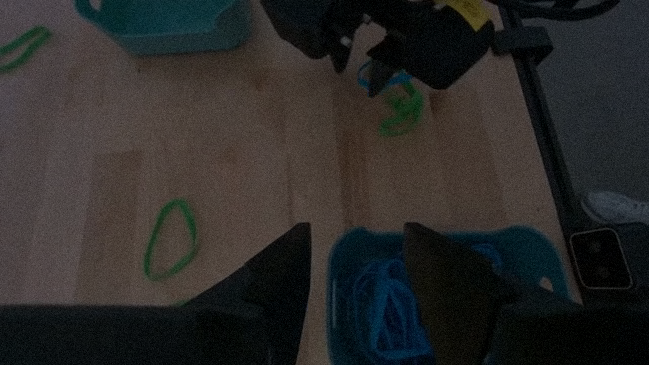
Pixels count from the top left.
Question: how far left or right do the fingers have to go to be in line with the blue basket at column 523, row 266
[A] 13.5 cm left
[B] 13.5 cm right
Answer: [B] 13.5 cm right

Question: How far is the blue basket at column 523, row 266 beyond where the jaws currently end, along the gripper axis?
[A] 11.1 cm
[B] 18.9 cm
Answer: [A] 11.1 cm

